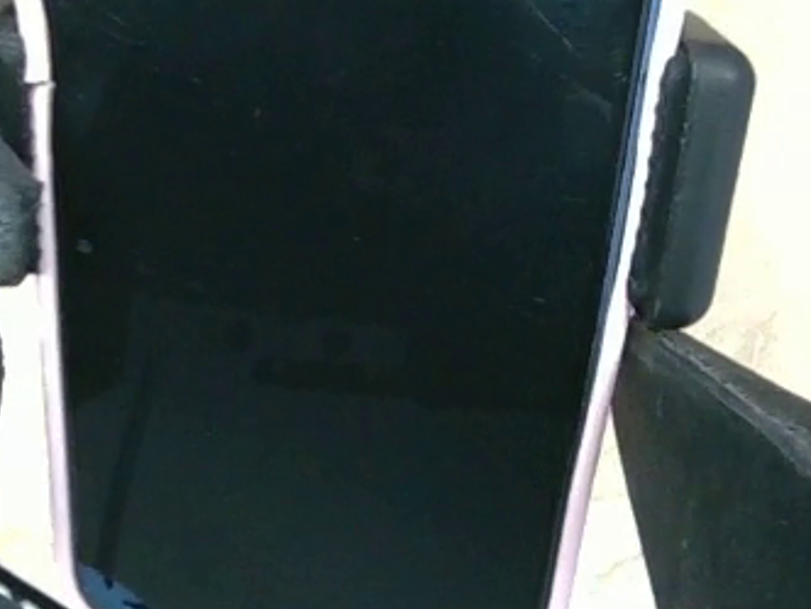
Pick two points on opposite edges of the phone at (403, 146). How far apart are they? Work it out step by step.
Physical size ≈ 7.2 cm
Opposite edges: (45, 146), (646, 146)
Size in the image = 646 - 45 = 601 px
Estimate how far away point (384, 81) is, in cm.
12.4
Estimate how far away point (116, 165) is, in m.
0.13
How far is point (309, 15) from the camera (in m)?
0.12
